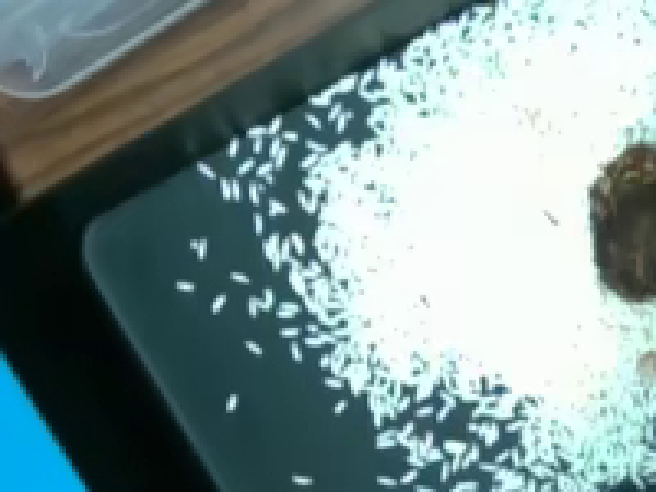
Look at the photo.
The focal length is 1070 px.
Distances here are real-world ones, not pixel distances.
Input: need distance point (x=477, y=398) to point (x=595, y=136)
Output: about 3.6 inches
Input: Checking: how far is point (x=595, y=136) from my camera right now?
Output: about 11.7 inches
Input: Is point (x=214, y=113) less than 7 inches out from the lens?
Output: no
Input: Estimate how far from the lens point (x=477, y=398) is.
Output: about 13.0 inches
